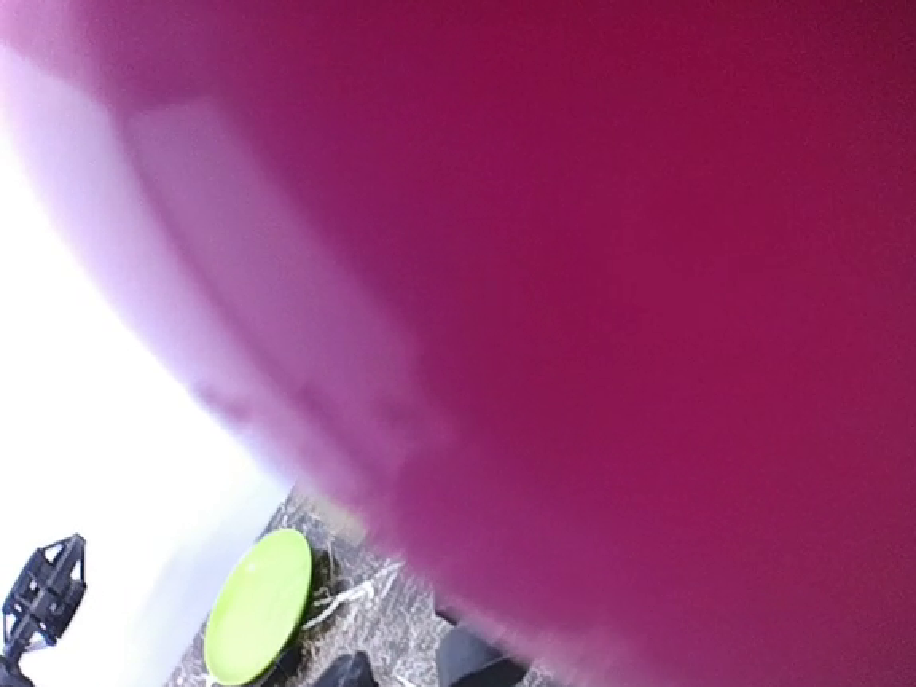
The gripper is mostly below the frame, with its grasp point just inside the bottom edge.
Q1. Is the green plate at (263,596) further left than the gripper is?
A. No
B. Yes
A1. B.

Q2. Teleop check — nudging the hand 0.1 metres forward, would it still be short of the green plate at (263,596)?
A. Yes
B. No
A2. A.

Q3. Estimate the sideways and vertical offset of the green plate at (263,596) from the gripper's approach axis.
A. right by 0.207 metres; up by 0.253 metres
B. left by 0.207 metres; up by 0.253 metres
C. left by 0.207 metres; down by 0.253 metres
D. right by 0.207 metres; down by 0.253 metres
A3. C.

